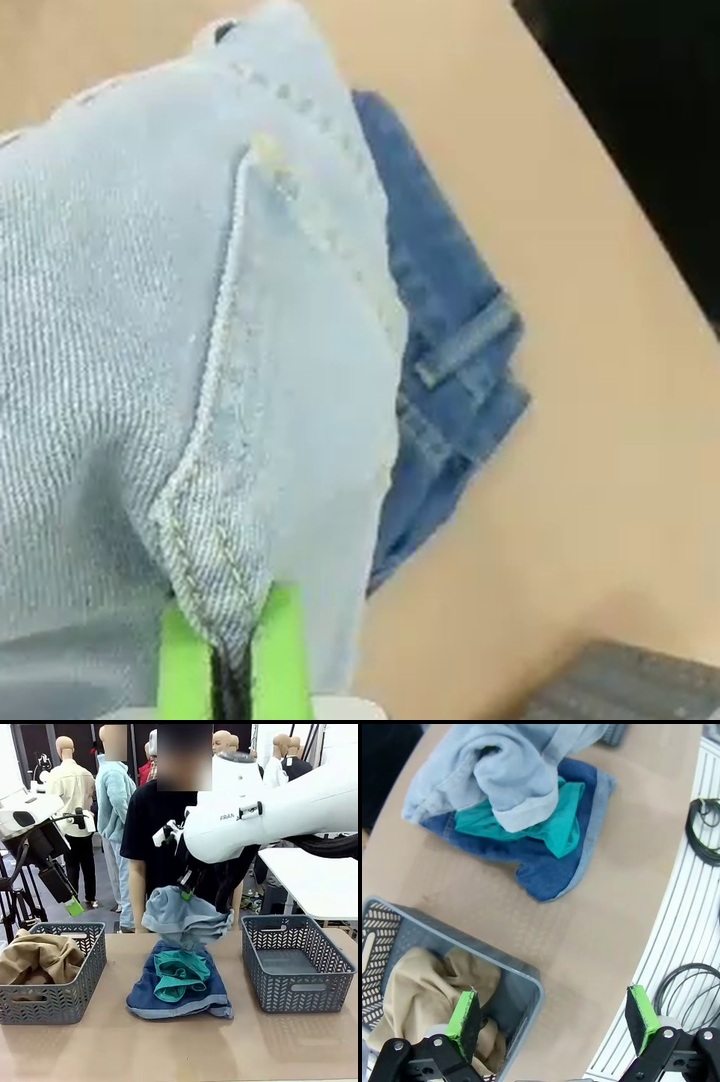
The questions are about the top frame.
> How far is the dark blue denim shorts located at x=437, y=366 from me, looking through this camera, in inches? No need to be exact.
16 inches
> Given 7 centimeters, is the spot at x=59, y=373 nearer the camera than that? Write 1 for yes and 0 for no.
0
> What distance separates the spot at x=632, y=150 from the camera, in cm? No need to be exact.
56 centimeters
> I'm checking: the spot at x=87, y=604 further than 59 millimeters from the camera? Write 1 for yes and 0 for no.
1
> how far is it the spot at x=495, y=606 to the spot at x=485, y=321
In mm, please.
141 millimeters
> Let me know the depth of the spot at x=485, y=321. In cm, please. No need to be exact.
40 centimeters
